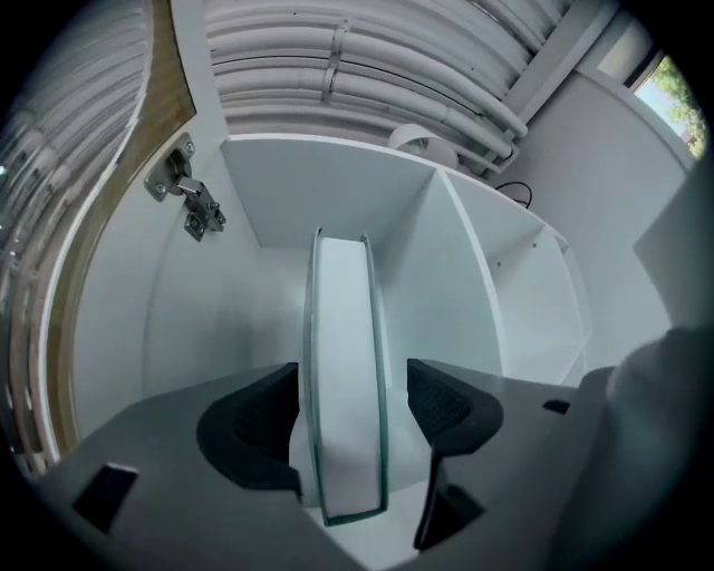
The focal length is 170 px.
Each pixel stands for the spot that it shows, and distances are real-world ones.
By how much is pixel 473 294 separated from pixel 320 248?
0.500ft

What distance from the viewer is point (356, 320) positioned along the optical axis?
0.326 ft

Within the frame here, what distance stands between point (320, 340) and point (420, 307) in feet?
0.642

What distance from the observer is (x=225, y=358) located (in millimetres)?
170

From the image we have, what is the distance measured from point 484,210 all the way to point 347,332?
0.333 m

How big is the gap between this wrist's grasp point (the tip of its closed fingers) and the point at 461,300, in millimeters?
125

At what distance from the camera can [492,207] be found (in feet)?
0.804

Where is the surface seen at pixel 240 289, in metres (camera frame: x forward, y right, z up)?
(0.229, -0.175, -0.008)

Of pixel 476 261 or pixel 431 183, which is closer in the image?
pixel 476 261

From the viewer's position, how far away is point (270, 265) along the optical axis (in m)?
0.321

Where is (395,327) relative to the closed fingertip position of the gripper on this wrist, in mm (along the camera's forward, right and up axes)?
(193, 66, -27)

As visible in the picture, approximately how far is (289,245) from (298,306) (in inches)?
4.88

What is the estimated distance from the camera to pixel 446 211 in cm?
18.2

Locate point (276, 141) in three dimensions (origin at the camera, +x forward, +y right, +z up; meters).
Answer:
(0.138, -0.085, 0.153)

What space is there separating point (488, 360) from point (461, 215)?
15.3cm

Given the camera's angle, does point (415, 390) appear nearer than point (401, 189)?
Yes

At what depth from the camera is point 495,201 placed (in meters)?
0.229

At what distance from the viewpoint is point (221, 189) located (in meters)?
0.149

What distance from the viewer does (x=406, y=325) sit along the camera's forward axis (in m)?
0.268

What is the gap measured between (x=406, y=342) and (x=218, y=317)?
0.888ft

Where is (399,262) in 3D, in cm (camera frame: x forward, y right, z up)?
(29.4, 7.9, 3.8)

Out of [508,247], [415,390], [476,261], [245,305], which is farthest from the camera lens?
[508,247]

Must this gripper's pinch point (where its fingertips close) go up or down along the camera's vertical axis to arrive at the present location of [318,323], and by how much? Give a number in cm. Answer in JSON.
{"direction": "up", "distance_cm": 3.4}

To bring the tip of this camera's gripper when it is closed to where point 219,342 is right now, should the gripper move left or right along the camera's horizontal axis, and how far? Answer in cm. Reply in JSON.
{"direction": "left", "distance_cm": 16.6}

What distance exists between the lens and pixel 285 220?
0.258m

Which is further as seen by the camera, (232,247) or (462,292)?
(232,247)

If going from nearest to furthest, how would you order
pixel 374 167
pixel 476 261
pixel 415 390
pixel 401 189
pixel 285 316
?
pixel 415 390 < pixel 476 261 < pixel 374 167 < pixel 401 189 < pixel 285 316
